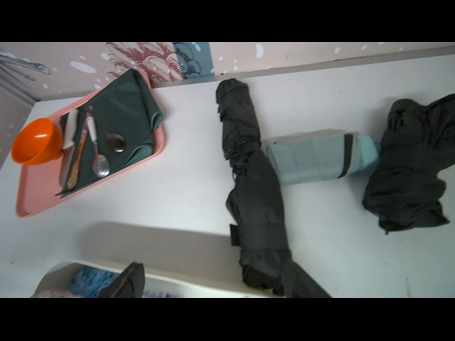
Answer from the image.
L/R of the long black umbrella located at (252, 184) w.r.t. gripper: Right
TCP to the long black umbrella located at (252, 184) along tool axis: 16 cm
